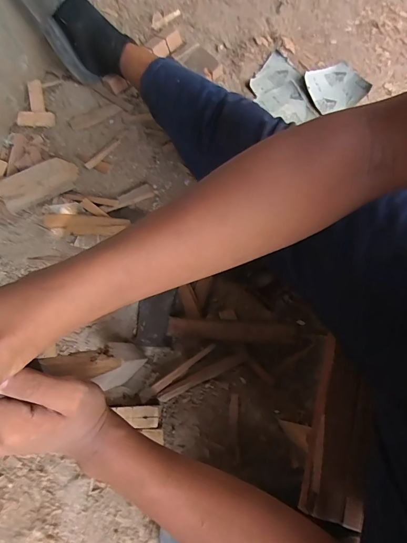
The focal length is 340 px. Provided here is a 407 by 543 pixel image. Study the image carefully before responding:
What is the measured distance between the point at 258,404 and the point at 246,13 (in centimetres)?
82.5

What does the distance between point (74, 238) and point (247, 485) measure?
507 mm

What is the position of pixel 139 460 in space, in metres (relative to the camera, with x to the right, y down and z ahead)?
(-0.049, 0.144, 0.263)

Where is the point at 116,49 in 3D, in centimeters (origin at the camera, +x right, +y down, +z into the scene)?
(-16.6, -42.6, 65.9)

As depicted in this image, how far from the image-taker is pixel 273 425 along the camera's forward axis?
20.87 inches

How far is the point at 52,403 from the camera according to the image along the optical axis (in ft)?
0.772

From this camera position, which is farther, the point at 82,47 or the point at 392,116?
the point at 82,47

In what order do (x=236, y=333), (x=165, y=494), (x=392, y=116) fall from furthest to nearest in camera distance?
(x=236, y=333) → (x=165, y=494) → (x=392, y=116)

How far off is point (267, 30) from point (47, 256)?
68.3 centimetres

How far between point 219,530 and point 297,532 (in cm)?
6.0

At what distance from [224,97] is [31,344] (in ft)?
1.525

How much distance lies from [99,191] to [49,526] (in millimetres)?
553

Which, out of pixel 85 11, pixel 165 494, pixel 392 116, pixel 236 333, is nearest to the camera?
pixel 392 116

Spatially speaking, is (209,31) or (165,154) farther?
(209,31)

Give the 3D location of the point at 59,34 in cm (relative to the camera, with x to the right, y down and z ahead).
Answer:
(-26.4, -43.4, 63.0)

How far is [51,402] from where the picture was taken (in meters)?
0.234

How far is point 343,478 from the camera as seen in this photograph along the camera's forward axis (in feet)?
1.230

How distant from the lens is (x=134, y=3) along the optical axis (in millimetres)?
771

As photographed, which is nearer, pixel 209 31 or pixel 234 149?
pixel 234 149

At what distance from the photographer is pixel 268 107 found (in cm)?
71.7

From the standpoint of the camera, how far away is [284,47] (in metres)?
0.757

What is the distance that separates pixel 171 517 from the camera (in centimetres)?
25.0

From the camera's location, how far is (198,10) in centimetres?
78.6
